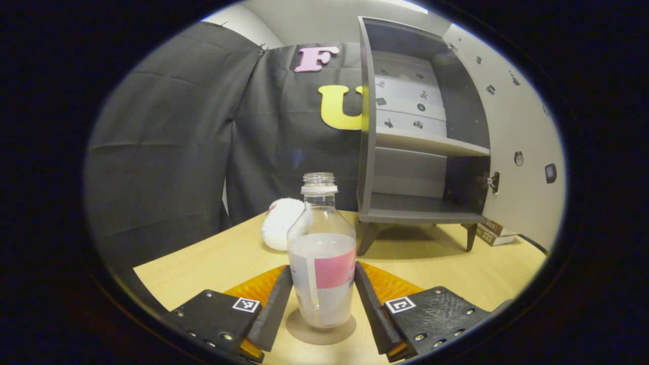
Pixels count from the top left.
depth of the table near x=212, y=263 - 27.9 centimeters.
measured depth of the grey cabinet near x=421, y=203 - 45.8 centimeters.
the spot at pixel x=236, y=80 ↔ the table near x=212, y=263 distance - 115.5 centimeters.
depth to the spot at pixel x=210, y=275 - 23.7 centimeters.
camera-to-spot at pixel x=348, y=114 distance - 76.9 centimeters.
camera range to the spot at pixel x=236, y=80 - 75.0 centimeters.
the spot at pixel x=384, y=250 distance to camera - 42.3 centimeters.
